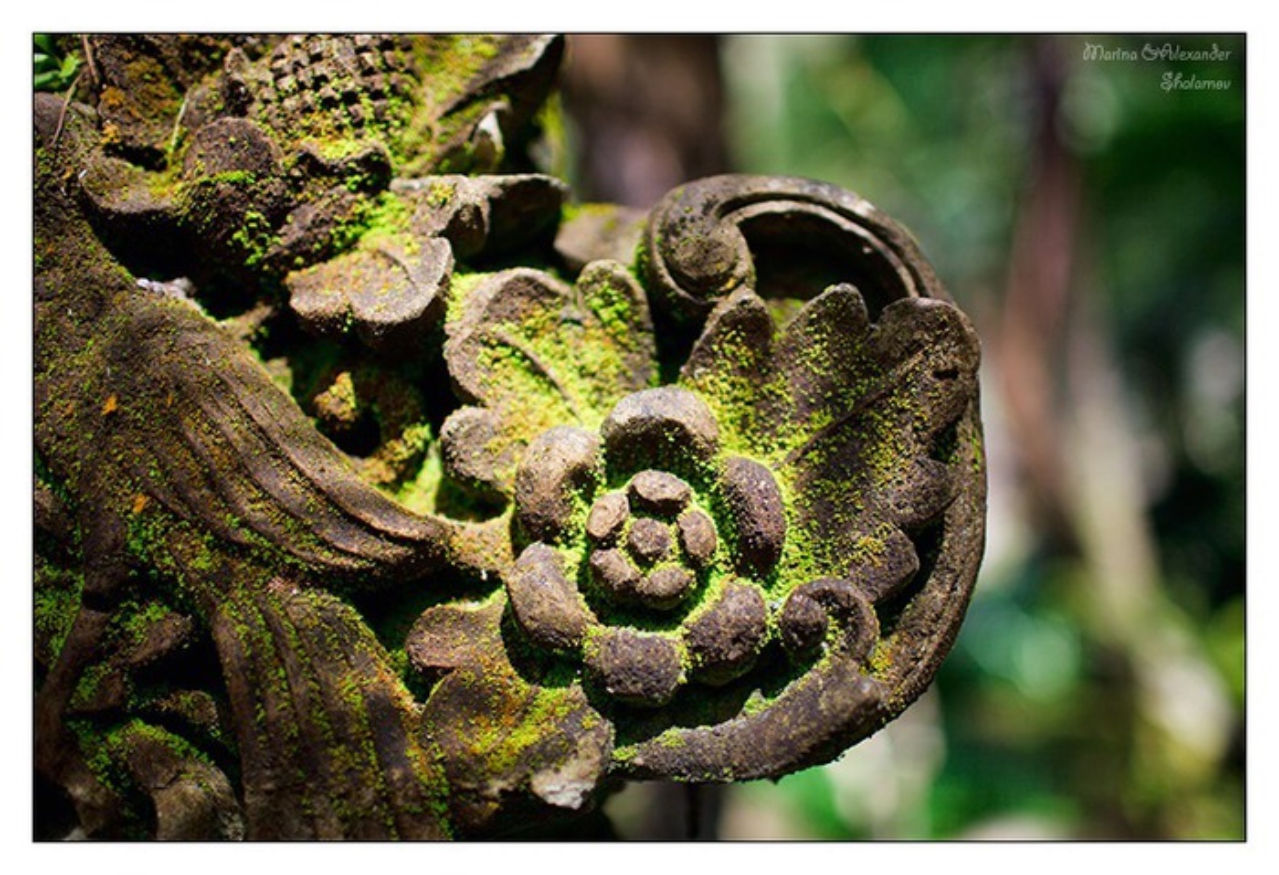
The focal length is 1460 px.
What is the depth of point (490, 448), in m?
0.597
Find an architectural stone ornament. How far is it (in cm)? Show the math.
Location: (459, 452)
Edge pixels: (35, 393), (978, 532)
Size in pixels = sqrt((978 - 35)**2 + (532 - 393)**2) = 953 px
True size ~ 38.2 cm
Depth = focal length * true size / size in pixels = 1460 * 38.2 / 953 = 58.5 cm
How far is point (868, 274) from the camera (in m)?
0.632
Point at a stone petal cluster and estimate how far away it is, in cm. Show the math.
Location: (645, 548)
Edge pixels: (623, 399), (667, 698)
Size in pixels = sqrt((667 - 623)**2 + (698 - 399)**2) = 302 px
True size ~ 11.9 cm
Depth = focal length * true size / size in pixels = 1460 * 11.9 / 302 = 57.5 cm
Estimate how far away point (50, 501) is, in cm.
59.0
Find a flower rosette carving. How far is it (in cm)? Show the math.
Location: (722, 484)
Edge pixels: (662, 775), (788, 183)
Size in pixels = sqrt((788 - 662)**2 + (775 - 183)**2) = 605 px
True size ~ 24.1 cm
Depth = focal length * true size / size in pixels = 1460 * 24.1 / 605 = 58.2 cm
